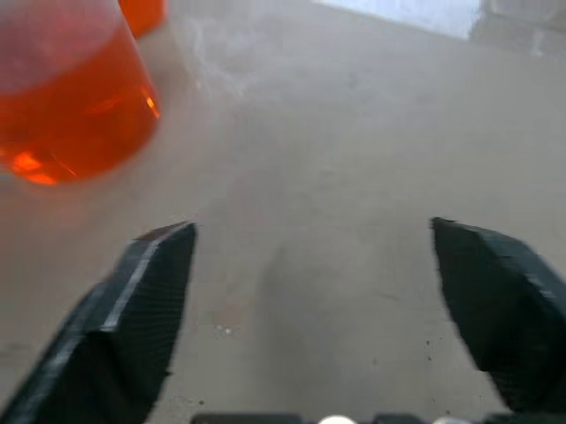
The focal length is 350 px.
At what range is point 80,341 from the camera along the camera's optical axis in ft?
0.186

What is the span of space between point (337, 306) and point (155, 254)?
0.065 metres

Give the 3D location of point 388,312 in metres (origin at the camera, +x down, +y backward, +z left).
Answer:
(0.030, -0.109, -0.034)

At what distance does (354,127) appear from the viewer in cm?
15.8

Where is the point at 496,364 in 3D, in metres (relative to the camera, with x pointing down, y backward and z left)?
(0.031, -0.072, -0.045)

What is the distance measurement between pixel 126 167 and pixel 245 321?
0.095 meters

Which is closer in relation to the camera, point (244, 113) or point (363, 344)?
point (363, 344)

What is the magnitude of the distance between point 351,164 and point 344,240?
3.7 centimetres

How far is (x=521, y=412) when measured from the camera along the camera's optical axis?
0.219 feet

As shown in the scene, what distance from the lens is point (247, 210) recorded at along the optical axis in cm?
14.0

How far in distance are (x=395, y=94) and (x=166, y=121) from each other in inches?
4.46

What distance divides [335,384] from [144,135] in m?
0.137

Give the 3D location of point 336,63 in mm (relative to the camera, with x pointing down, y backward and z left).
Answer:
(-80, -183, -30)

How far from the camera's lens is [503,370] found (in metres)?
0.070

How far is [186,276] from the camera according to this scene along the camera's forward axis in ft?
0.307

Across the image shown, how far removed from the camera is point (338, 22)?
0.203 meters

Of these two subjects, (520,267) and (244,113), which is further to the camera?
(244,113)

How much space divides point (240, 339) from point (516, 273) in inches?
3.13

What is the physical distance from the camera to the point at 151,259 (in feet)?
0.235

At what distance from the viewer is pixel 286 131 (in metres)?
0.161

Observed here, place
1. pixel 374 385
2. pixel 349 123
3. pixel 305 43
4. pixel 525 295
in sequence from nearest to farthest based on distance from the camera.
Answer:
pixel 525 295
pixel 374 385
pixel 349 123
pixel 305 43

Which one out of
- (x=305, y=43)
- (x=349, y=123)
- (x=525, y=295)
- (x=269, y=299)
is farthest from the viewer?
(x=305, y=43)

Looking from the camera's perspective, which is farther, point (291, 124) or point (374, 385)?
point (291, 124)
